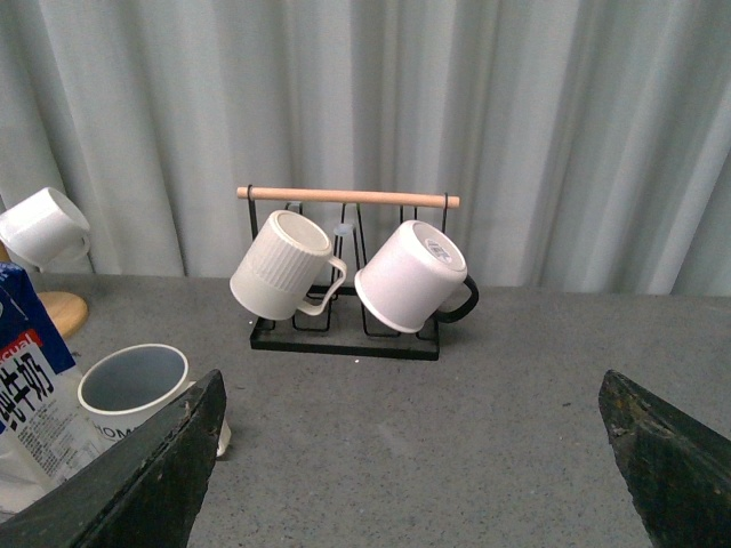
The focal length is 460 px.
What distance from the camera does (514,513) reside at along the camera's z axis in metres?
0.37

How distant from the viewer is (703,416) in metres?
0.47

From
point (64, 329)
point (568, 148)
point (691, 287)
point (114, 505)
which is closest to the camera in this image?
point (114, 505)

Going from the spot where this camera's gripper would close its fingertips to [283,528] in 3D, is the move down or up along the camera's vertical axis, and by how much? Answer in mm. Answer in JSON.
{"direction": "down", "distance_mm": 174}

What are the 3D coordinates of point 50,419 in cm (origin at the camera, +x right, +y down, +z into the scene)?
(-23.2, 10.3, 33.1)

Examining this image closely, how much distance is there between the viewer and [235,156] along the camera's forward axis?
1.961 feet

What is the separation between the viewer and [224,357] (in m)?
0.54

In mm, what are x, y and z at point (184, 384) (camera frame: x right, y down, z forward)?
(-146, 84, 364)

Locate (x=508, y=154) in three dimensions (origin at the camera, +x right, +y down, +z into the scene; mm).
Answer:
(194, -170, 617)

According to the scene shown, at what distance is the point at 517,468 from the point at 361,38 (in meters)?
0.50

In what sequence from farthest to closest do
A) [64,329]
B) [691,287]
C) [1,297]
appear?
[691,287] → [64,329] → [1,297]

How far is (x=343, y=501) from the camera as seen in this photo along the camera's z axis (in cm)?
37.8

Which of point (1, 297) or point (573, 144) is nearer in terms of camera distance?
point (1, 297)

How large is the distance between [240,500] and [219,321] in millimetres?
272

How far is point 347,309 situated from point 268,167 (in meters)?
0.22

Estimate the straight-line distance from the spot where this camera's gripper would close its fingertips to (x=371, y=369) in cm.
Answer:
42.9

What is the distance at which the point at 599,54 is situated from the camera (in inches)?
22.28

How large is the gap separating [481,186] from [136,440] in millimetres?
646

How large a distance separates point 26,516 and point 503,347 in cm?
54.6

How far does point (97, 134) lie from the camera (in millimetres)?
573

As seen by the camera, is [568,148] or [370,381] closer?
[370,381]

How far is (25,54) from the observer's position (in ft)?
1.83

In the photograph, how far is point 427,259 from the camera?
0.44m

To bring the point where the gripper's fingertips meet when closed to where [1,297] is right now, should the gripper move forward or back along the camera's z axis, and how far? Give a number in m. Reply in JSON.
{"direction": "forward", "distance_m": 0.187}

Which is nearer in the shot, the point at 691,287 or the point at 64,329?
the point at 64,329

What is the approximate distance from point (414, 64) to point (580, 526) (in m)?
0.53

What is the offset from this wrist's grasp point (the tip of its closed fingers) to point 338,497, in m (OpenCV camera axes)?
(-0.031, 0.161, 0.281)
